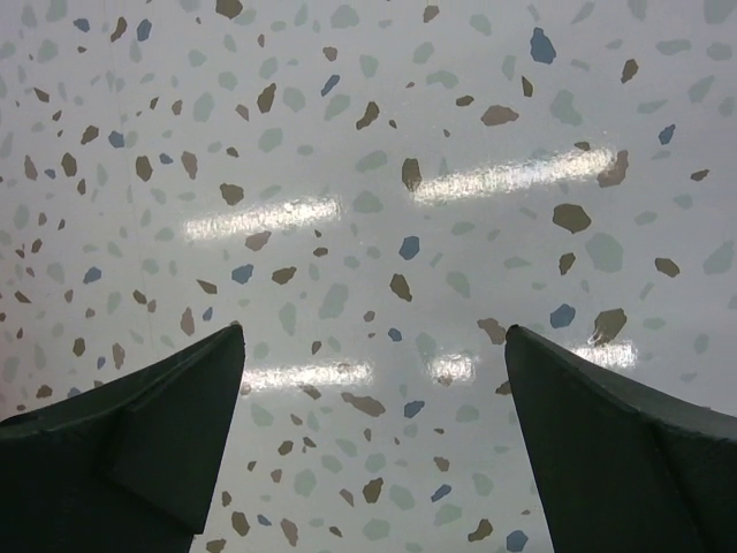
Given 0.2 meters, is the spot at [438, 219] nearer the camera than that? Return a boolean.
Answer:
false
The spot at [4, 275] closer than the spot at [441, 232]? Return a boolean.
Answer:
false
Estimate how far the spot at [438, 219] lies from the spot at [441, 232] in the physical scene.
Answer:
roughly 0.008 meters
For the log: distance between the spot at [464, 80] and the spot at [625, 74]?
Answer:
roughly 0.088 meters
Estimate depth: the spot at [458, 376].
Answer:
roughly 0.285 meters
How far is the spot at [625, 74] from me, looking through this camera?
Answer:
roughly 0.248 meters
Let me know the depth of the spot at [464, 80].
Answer:
roughly 0.271 meters
I want to know how far the spot at [86, 20] is from the camera.
Answer:
roughly 0.338 meters
